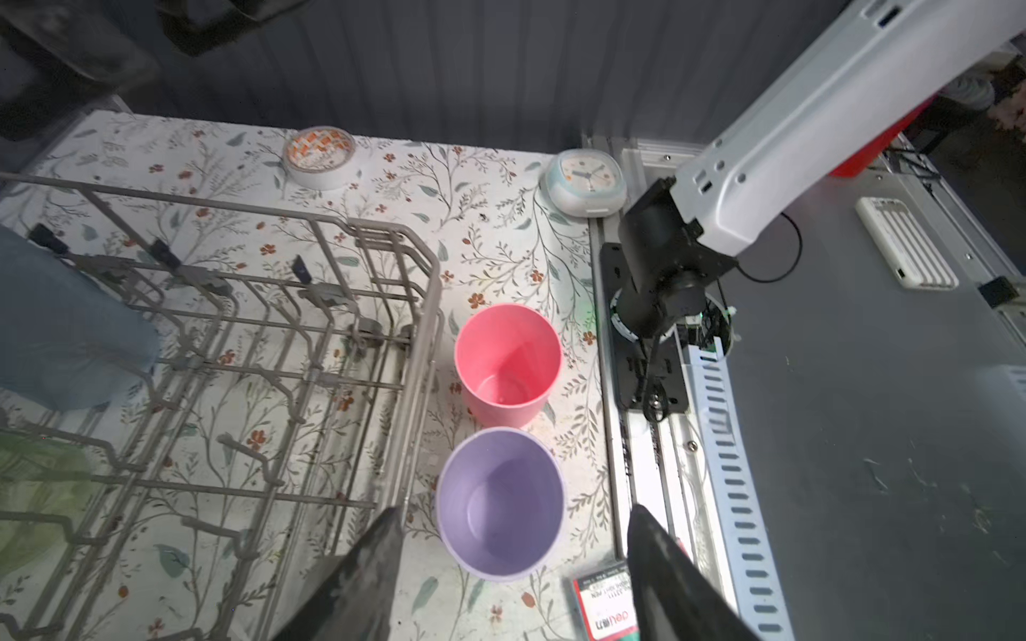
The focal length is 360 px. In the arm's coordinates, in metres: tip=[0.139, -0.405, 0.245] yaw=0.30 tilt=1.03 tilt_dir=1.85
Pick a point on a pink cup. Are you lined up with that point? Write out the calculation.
Pink cup: pixel (507, 343)
Spot straight below the gripper: (501, 554)
Gap right in the picture ≈ 0.004 m
Gap up in the picture ≈ 0.152 m
Picture right, in the arm's axes = (cos(yaw), sin(yaw)) = (cos(0.30), sin(0.30)) = (0.955, 0.296)
Picture up, in the arm's axes = (-sin(yaw), cos(yaw)) = (-0.296, 0.955)
Move = gap right × picture right + gap up × picture up = 0.004 × (0.955, 0.296) + 0.152 × (-0.296, 0.955) = (-0.041, 0.146) m
New position = tip + move = (0.139, -0.405) + (-0.041, 0.146) = (0.098, -0.259) m
Distance to move = √((-0.041)² + 0.146²) = 0.152 m
Lined up (within 0.02 m)? 0.152 ≥ 0.02, so no
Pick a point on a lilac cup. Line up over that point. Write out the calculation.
Lilac cup: pixel (500, 482)
Spot straight below the gripper: (501, 554)
Gap right in the picture ≈ -0.001 m
Gap up in the picture ≈ 0.051 m
Picture right, in the arm's axes = (cos(yaw), sin(yaw)) = (cos(0.30), sin(0.30)) = (0.955, 0.296)
Picture up, in the arm's axes = (-sin(yaw), cos(yaw)) = (-0.296, 0.955)
Move = gap right × picture right + gap up × picture up = -0.001 × (0.955, 0.296) + 0.051 × (-0.296, 0.955) = (-0.016, 0.048) m
New position = tip + move = (0.139, -0.405) + (-0.016, 0.048) = (0.123, -0.357) m
Distance to move = √((-0.016)² + 0.048²) = 0.051 m
Lined up to begin with (within 0.02 m)? 0.051 ≥ 0.02, so no
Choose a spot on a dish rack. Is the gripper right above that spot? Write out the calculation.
Dish rack: pixel (254, 450)
Spot straight below the gripper: (501, 554)
Gap right in the picture ≈ -0.216 m
Gap up in the picture ≈ 0.074 m
Picture right, in the arm's axes = (cos(yaw), sin(yaw)) = (cos(0.30), sin(0.30)) = (0.955, 0.296)
Picture up, in the arm's axes = (-sin(yaw), cos(yaw)) = (-0.296, 0.955)
Move = gap right × picture right + gap up × picture up = -0.216 × (0.955, 0.296) + 0.074 × (-0.296, 0.955) = (-0.228, 0.007) m
New position = tip + move = (0.139, -0.405) + (-0.228, 0.007) = (-0.089, -0.398) m
Distance to move = √((-0.228)² + 0.007²) = 0.228 m
Lined up (within 0.02 m)? 0.228 ≥ 0.02, so no
